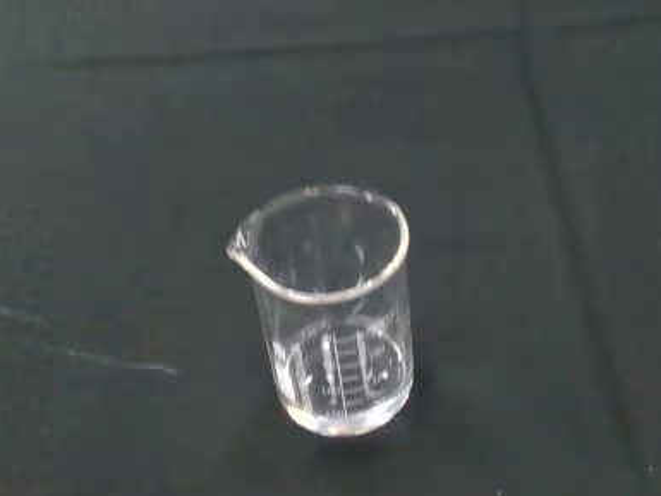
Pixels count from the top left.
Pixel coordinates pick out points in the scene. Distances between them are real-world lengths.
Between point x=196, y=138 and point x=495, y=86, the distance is 18.5 centimetres.
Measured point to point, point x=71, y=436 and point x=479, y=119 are 29.5 centimetres apart.
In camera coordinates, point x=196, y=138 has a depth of 63.1 centimetres.
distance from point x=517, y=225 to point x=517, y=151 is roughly 6.0 centimetres
